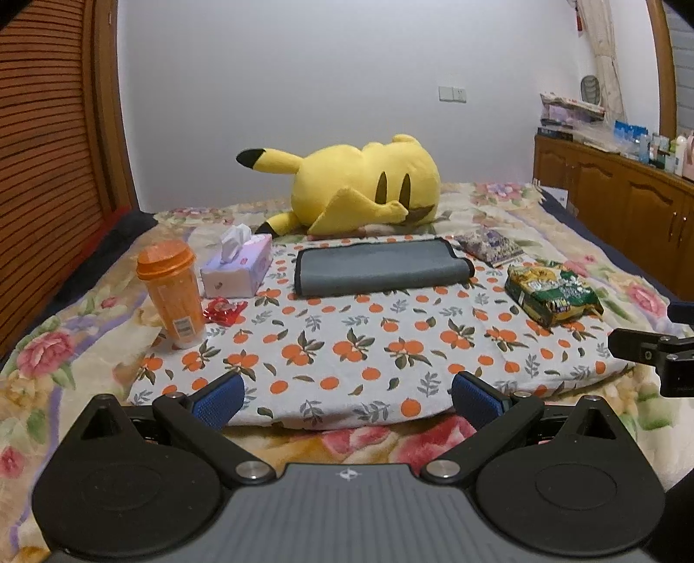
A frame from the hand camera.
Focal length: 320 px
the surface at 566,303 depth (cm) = 39.3
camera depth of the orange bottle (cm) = 35.4
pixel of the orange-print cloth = 347,347
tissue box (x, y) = 237,269
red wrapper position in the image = 224,311
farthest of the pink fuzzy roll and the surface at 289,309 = Pink fuzzy roll not visible
